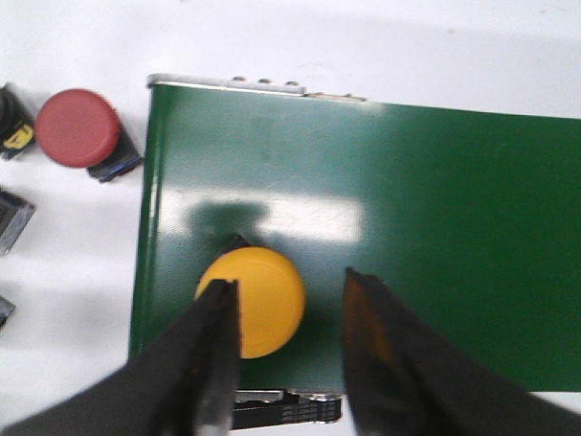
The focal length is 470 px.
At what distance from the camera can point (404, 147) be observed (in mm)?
246

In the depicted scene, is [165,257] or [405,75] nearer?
[165,257]

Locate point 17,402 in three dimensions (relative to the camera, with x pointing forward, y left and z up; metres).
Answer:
(0.295, 0.168, -0.113)

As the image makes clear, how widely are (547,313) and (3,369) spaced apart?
1.043ft

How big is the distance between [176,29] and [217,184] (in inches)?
4.95

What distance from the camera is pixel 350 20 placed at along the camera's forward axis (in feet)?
1.015

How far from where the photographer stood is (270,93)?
0.780 ft

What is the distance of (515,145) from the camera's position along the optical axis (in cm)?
25.1

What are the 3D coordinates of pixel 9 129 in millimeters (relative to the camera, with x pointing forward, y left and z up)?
(255, 152, 48)

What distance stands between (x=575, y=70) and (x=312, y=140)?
0.215 metres

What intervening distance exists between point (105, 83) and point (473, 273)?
245 mm

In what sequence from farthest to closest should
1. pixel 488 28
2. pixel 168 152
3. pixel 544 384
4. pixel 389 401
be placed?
pixel 488 28, pixel 544 384, pixel 168 152, pixel 389 401

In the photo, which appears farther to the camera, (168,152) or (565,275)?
(565,275)

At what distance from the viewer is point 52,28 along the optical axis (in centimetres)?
29.0

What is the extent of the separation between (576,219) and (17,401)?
34.3 centimetres

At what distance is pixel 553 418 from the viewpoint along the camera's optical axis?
0.206ft

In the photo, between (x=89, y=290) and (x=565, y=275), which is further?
(x=89, y=290)

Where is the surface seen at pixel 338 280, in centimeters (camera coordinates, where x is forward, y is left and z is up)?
(24.4, -2.5, -3.2)

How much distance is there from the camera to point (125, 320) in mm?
300

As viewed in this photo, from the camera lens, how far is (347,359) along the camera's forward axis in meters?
0.117

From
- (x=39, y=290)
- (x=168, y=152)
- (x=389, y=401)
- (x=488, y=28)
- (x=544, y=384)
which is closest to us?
(x=389, y=401)

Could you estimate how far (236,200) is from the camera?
23.8 cm
